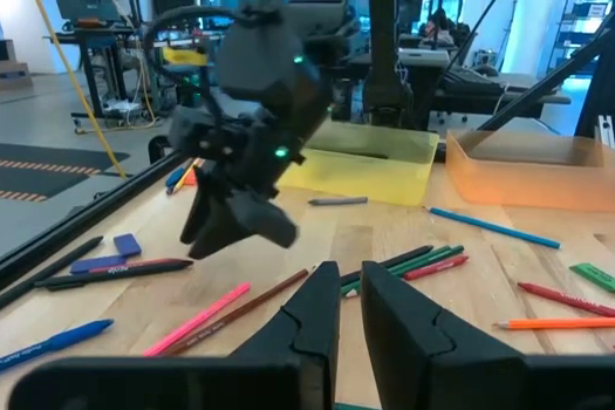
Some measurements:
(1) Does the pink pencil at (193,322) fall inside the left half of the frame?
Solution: yes
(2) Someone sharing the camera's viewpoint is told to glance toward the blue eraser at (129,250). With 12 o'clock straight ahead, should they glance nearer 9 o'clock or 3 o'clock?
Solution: 9 o'clock
